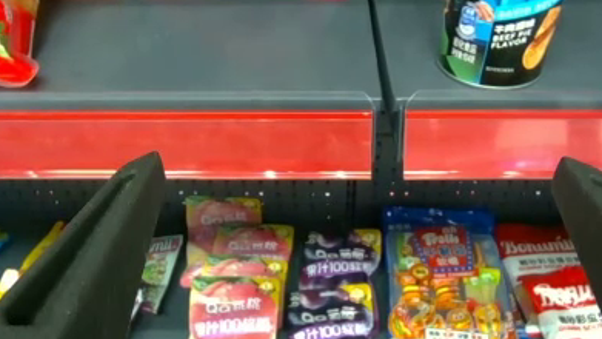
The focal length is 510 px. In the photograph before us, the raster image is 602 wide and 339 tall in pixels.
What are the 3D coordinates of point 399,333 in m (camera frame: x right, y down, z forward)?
(0.120, 0.198, 0.590)

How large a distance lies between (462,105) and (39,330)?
0.260m

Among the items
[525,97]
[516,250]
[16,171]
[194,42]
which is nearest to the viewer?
[525,97]

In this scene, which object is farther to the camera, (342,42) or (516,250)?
(516,250)

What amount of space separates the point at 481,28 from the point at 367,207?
480 millimetres

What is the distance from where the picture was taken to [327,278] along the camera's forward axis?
67.0cm

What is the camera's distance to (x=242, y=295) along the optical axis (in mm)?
632

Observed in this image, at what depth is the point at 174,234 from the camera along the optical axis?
0.739 meters

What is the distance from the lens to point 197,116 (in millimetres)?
299

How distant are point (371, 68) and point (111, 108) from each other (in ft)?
0.533

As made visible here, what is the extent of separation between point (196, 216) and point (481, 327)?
0.421 meters

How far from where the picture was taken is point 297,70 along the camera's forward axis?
1.075ft

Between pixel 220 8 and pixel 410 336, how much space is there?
0.419 meters

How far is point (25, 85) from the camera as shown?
1.071 feet

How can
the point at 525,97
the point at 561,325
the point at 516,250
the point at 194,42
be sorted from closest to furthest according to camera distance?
the point at 525,97 → the point at 194,42 → the point at 561,325 → the point at 516,250

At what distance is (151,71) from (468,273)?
1.599ft

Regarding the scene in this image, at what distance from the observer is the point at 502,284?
0.639 meters

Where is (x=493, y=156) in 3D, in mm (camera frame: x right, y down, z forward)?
(114, -7, 291)

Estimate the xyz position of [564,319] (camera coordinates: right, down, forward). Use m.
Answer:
(0.325, 0.185, 0.593)

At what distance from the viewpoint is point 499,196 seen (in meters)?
0.735

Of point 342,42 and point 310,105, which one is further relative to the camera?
point 342,42

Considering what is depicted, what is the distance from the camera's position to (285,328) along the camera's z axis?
62.7 centimetres
